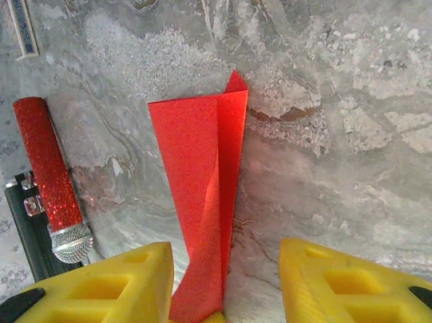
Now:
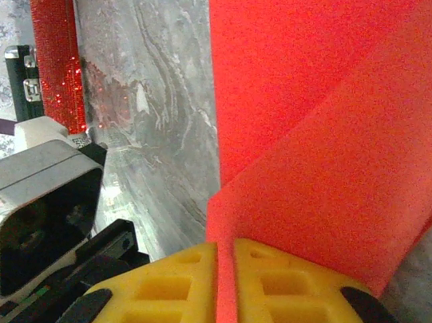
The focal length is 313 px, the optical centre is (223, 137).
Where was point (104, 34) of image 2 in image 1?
[82, 140]
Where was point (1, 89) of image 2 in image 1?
out of view
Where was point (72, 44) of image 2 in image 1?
[58, 158]
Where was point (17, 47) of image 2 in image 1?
[15, 177]
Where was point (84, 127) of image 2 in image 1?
[80, 218]
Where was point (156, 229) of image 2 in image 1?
hidden
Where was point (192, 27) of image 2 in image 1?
[130, 112]
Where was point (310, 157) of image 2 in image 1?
[179, 138]
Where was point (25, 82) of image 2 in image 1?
[25, 201]
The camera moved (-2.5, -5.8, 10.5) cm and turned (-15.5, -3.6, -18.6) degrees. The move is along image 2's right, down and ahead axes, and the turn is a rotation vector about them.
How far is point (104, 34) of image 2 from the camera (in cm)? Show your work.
Same point in image 1: (82, 140)
Lens distortion: small
Corrected for the turn = (82, 140) rotated by (15.5, 3.6, 18.6) degrees = (118, 12)
Shift in y = 12 - 34 = -22 px
Pixels from centre = 12 - 137 = -125 px
Depth = (focal length * move down - pixels from centre * move ahead) / shift = (313 * (-5.8) - (-125) * 10.5) / (-22) = (-1815.4 - (-1312.5)) / (-22) = -502.9 / (-22) = 22.9 cm
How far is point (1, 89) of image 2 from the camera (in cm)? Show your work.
Same point in image 1: out of view, so can't triangulate
Depth: about 60.5 cm
